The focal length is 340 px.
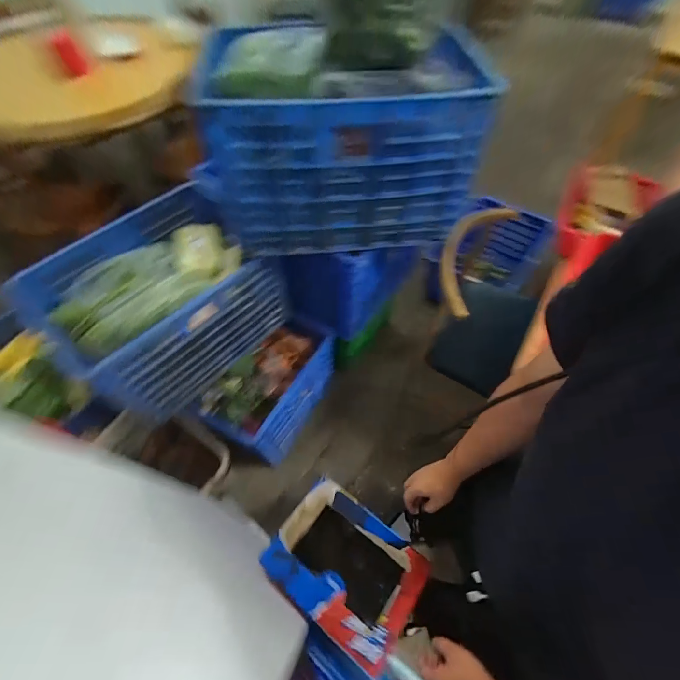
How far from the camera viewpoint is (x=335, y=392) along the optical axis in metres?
1.515

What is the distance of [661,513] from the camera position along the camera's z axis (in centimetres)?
35.3

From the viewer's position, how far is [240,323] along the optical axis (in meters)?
1.041

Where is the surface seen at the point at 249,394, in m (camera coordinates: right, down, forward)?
(-0.321, 0.195, 1.220)

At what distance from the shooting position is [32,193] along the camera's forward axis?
1.484 metres

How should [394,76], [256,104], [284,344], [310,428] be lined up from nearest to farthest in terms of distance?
[256,104] < [394,76] < [284,344] < [310,428]

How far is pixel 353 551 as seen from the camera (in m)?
0.725

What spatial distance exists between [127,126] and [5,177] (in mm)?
526

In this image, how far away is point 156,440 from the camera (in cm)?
115.9

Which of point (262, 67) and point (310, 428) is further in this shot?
point (310, 428)

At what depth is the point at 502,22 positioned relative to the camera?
1567 millimetres

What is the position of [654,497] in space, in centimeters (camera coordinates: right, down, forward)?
(32.9, 16.5, 35.8)

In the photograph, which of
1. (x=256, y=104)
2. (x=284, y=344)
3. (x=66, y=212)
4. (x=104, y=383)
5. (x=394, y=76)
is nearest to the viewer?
(x=256, y=104)

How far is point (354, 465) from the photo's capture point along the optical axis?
57.01 inches

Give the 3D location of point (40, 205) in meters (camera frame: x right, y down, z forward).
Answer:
(-1.341, -0.605, 1.533)

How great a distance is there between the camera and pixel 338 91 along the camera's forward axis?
70.1 centimetres

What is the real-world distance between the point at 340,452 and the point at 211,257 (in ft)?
3.026

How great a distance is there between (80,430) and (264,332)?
24.38 inches

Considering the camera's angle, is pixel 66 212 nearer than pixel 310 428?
No

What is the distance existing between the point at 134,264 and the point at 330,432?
0.952 m

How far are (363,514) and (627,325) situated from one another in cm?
62.5

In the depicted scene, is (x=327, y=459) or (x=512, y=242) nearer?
(x=327, y=459)

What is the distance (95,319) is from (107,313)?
0.036m
